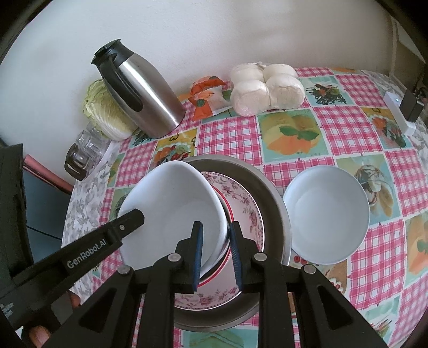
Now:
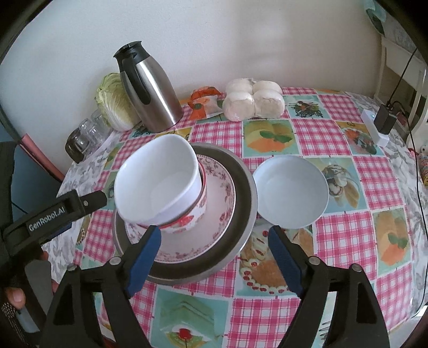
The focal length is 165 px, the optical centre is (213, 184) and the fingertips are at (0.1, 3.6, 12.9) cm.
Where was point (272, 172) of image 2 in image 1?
[303, 188]
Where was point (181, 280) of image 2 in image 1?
[211, 327]
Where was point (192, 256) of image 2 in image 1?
[219, 303]
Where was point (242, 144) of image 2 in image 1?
[260, 145]
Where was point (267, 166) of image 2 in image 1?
[298, 182]
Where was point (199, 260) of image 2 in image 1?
[227, 307]
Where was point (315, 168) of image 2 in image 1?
[351, 177]
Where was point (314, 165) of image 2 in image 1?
[349, 174]
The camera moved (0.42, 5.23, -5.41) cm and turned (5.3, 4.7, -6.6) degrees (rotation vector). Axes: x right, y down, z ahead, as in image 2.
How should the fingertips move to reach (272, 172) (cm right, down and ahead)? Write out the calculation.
In image 1: (303, 188)
Lens distortion: significant, but it mostly cancels in the depth
With the camera's turn undone = (303, 188) rotated by (-5.3, -4.7, 6.6) degrees = (285, 212)
Disparity in y = 212 − 172 = 40 px
Pixels from centre = 212 − 184 = 28 px
Depth = (focal length × move down − pixels from centre × move ahead) ÷ disparity = (165 × 5.23 − 28 × (-5.41)) ÷ 40 = (862.95 − (-151.48)) ÷ 40 = 1014.43 ÷ 40 = 25.4 cm
Right of the camera ≈ 9.6 cm
Down from the camera ≈ -1.9 cm
From the fingertips = (right, down, depth) − fingertips = (9.6, -1.9, 25.4) − (0.1, 3.6, 12.9) = (9.5, -5.5, 12.5) cm
Is that point where the fingertips would close? no
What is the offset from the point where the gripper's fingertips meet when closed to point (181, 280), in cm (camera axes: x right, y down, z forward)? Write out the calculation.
In image 1: (211, 327)
Lens distortion: too large to triangulate
Depth by eye ≈ 16.5 cm
Right of the camera ≈ -3.7 cm
Down from the camera ≈ 11.2 cm
From the fingertips = (right, down, depth) − fingertips = (-3.7, 11.2, 16.5) − (0.1, 3.6, 12.9) = (-3.8, 7.6, 3.6) cm
Is that point where the fingertips would close? no
